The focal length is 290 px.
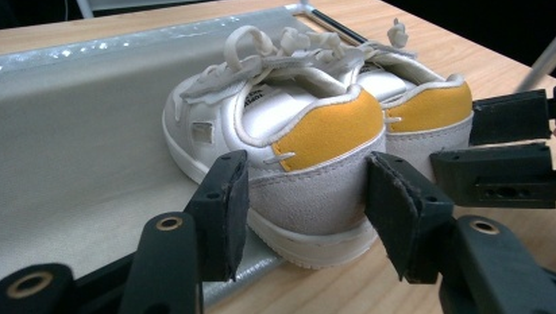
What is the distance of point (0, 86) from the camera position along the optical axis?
0.705ft

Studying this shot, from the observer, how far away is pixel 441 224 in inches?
2.60

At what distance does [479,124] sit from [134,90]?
231mm

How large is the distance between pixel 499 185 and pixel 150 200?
164mm

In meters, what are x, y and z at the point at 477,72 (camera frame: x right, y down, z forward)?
(0.207, -0.088, 0.300)

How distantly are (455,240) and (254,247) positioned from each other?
100 mm

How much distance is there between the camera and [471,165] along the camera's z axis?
0.114 meters

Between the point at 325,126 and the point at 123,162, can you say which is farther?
the point at 123,162

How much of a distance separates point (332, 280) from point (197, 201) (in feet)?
0.324

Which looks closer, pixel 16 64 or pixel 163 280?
pixel 163 280

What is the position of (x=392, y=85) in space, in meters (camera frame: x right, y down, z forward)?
(0.057, -0.036, 0.147)

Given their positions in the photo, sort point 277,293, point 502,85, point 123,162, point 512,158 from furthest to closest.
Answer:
point 502,85 > point 123,162 > point 277,293 > point 512,158

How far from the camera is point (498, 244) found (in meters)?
0.058

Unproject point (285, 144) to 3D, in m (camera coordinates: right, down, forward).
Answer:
(0.002, -0.004, 0.086)

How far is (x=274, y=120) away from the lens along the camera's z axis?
10.3 cm

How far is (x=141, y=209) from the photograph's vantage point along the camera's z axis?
0.158 metres

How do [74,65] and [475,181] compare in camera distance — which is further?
[74,65]

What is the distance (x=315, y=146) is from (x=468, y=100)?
86 mm

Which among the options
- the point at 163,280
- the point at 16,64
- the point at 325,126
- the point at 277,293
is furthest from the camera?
the point at 16,64

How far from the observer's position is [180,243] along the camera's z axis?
0.060 metres

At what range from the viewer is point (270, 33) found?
0.312 metres

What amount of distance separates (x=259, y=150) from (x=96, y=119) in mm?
164

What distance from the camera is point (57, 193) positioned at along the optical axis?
16.0 cm
